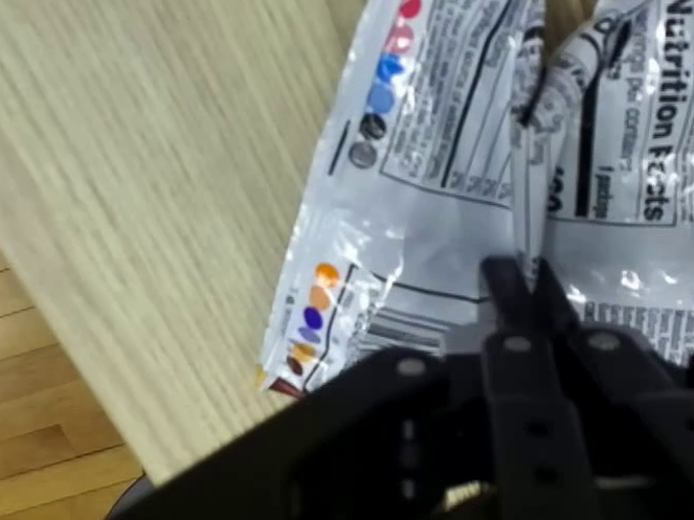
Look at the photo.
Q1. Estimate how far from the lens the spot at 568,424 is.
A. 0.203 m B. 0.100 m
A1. B.

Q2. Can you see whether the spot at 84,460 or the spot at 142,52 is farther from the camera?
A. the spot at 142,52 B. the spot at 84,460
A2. B.

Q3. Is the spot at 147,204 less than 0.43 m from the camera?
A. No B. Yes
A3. B.

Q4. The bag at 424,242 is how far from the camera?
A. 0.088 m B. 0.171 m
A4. B.

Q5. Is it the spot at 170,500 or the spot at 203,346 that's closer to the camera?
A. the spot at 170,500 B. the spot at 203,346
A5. A.

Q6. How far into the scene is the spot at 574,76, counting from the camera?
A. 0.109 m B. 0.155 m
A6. B.

